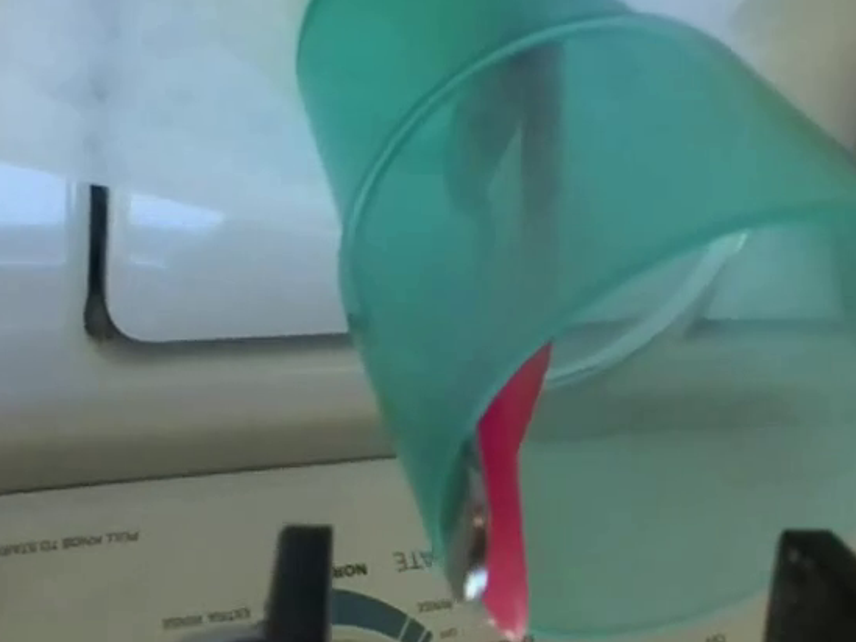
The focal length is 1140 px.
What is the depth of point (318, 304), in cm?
31.1
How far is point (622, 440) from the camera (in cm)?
21.5
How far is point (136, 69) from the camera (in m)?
0.251
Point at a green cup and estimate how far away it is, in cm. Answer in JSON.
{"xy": [605, 209], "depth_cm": 15.4}
